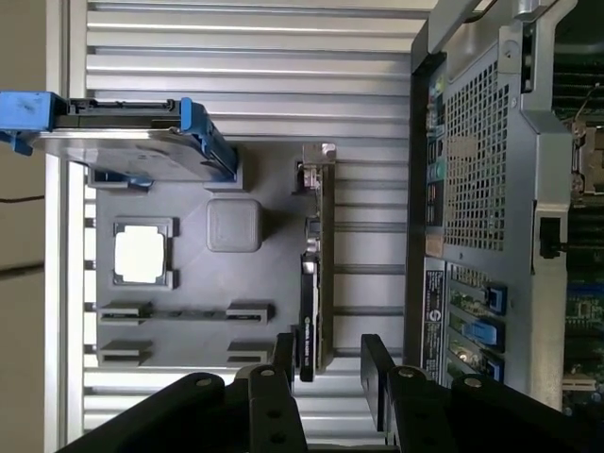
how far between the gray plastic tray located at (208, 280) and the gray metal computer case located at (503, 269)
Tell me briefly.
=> I'd say 9.4 inches.
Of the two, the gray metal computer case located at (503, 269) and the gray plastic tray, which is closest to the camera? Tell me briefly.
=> That's the gray metal computer case.
